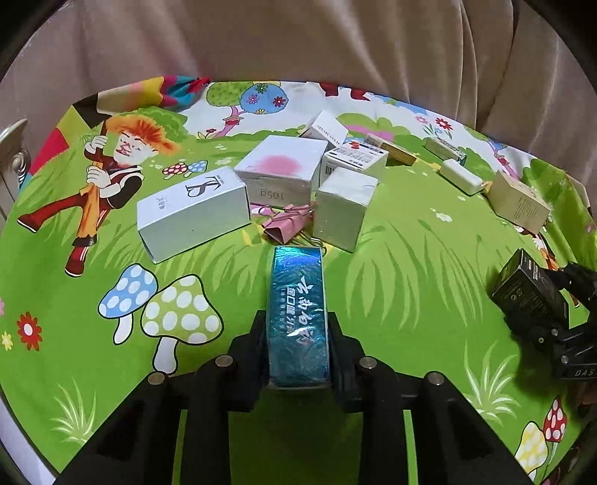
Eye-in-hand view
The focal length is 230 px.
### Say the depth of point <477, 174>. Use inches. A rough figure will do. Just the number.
12

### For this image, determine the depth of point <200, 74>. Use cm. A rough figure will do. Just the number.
36

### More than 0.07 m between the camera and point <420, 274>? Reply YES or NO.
YES.

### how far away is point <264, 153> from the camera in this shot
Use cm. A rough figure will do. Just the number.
20

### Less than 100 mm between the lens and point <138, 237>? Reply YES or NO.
NO.

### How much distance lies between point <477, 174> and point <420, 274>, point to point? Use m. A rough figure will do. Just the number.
0.32

